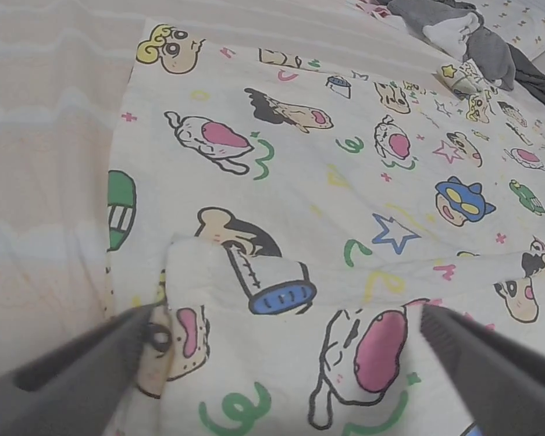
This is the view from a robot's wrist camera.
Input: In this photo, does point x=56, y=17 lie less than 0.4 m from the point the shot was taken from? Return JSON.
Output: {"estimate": true}
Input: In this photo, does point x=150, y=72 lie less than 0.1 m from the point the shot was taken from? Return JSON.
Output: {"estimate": false}
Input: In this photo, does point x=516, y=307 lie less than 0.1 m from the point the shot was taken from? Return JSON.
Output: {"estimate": false}
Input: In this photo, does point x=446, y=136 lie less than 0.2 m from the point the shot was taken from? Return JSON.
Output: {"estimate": false}
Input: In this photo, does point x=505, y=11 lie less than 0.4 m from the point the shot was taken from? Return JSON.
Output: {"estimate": false}
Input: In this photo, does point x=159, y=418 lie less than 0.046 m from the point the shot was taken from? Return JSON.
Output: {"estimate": false}
